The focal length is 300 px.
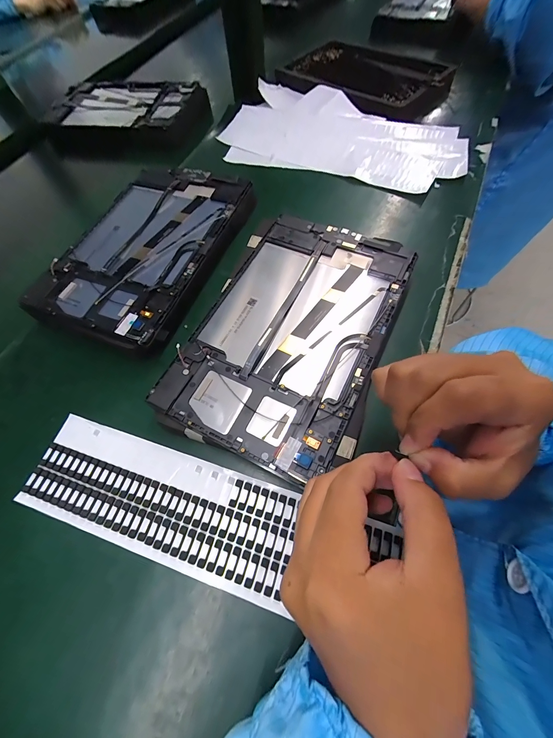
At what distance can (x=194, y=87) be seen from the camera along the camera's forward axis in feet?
1.606

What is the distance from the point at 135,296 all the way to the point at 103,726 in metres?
0.301

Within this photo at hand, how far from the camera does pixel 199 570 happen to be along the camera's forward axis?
205mm

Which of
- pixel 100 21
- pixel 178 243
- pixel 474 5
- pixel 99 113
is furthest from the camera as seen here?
pixel 100 21

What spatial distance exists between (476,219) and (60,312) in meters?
0.828

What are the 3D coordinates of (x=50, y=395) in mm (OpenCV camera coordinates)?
(-206, 24, 272)

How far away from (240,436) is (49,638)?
0.176 m

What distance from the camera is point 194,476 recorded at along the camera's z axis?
0.233 m

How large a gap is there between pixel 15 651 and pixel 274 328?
11.07 inches

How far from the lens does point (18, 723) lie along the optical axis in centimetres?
17.9

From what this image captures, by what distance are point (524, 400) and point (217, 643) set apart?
8.75 inches

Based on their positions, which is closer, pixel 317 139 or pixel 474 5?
pixel 317 139

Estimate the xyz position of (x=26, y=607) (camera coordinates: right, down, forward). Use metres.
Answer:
(-0.168, 0.160, 0.199)

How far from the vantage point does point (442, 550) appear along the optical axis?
110mm

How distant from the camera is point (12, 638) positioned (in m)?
0.193

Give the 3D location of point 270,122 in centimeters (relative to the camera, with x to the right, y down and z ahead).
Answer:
(-0.8, -35.7, 43.3)

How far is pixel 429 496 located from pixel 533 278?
5.251 feet

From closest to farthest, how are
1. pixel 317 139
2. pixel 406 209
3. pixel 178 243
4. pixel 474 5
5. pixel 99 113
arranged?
pixel 178 243, pixel 406 209, pixel 317 139, pixel 99 113, pixel 474 5

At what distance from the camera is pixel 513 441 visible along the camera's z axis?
0.134 metres

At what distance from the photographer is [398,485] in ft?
0.429

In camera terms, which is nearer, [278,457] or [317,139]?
[278,457]

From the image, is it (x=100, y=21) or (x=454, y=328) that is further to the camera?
(x=454, y=328)

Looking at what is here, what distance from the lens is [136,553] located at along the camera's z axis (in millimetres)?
212
